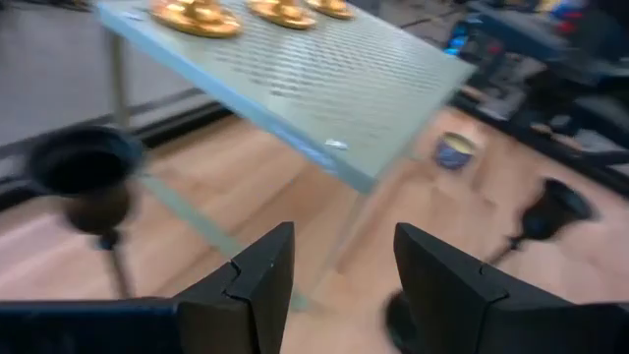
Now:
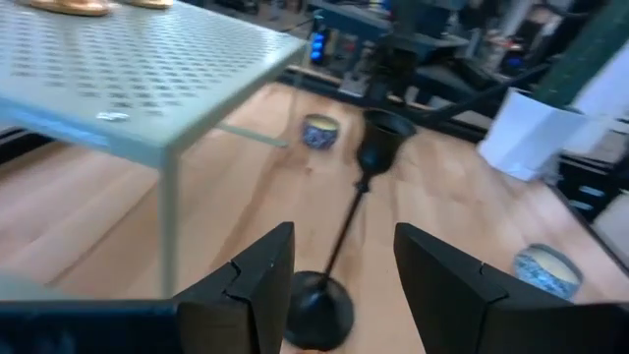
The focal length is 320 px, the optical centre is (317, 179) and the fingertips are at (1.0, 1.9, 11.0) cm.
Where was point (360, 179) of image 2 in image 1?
[514, 235]
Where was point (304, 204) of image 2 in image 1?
[426, 221]
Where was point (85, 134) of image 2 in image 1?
[317, 154]
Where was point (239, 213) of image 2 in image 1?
[366, 216]
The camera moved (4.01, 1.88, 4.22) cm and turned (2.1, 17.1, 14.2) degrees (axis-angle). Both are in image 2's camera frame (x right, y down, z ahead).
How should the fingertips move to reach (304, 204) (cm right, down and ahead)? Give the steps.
Match in image 1: (426, 221)
Lens distortion: small
Without the rotation = (426, 221) rotated by (-2.1, -17.1, -14.2) degrees = (336, 215)
Parallax in x = 336 - 304 = 32 px
Pixels from centre = 336 - 317 = 19 px
Depth = (focal length × move right - pixels from centre × move ahead) / parallax = (320 × 4.01 - 19 × 4.22) / 32 = (1283.2 - 80.18) / 32 = 1203.02 / 32 = 37.6 cm
Right of the camera = (x - centre x) × depth / focal length = (304 - 317) × 37.6 / 320 = -1.5 cm
Down from the camera = (y - centre y) × depth / focal length = (204 - 179) × 37.6 / 320 = 2.9 cm
From the fingertips = (right, down, depth) - fingertips = (-1.5, 2.9, 37.6) - (1.0, 1.9, 11.0) = (-2.5, 1.0, 26.6) cm
If I closed now, would that point be between the fingertips? no
